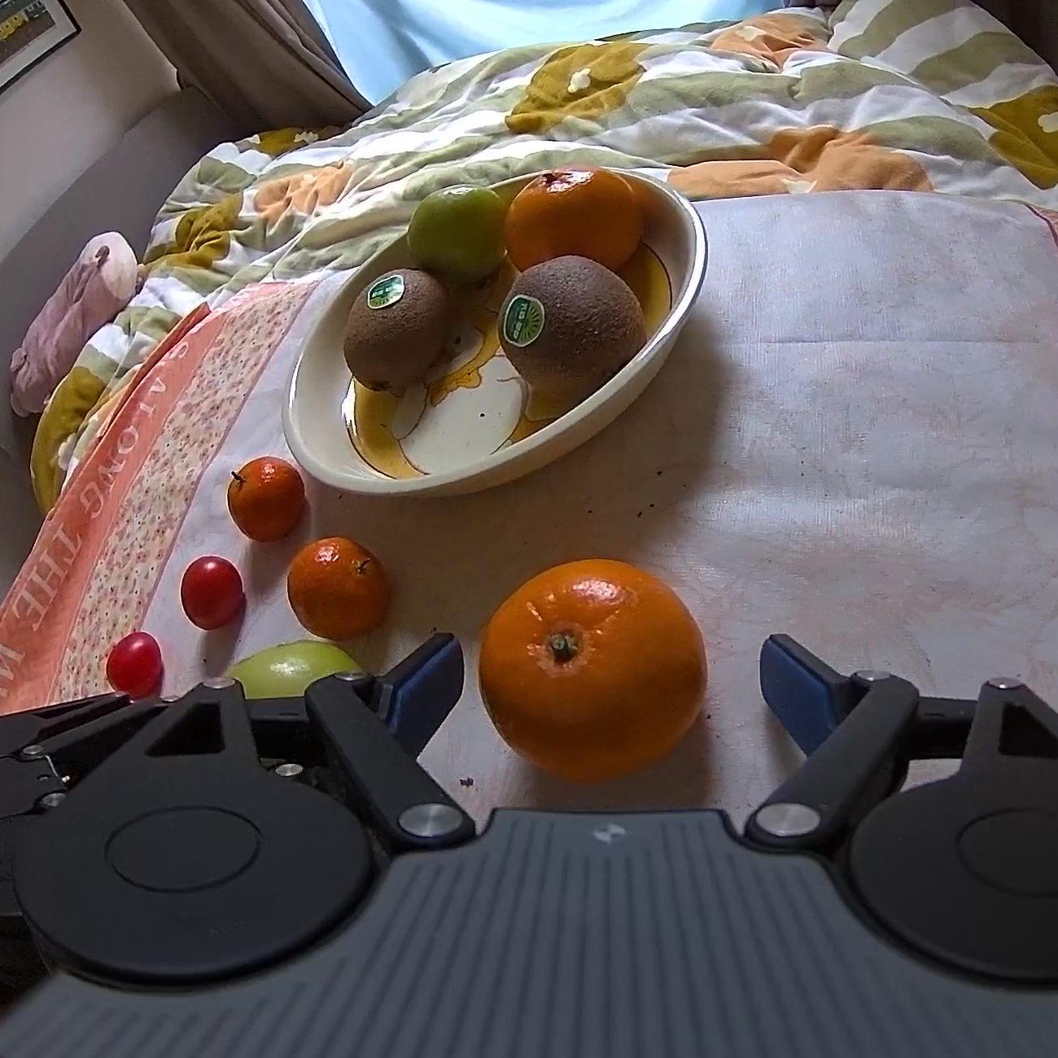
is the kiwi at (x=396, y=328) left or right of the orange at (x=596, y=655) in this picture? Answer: left
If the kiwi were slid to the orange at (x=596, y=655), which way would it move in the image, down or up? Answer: down
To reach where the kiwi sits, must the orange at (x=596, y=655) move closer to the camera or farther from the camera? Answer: farther
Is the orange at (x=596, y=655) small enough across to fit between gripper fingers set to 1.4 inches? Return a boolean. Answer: False
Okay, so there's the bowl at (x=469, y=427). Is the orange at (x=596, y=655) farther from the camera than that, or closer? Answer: closer
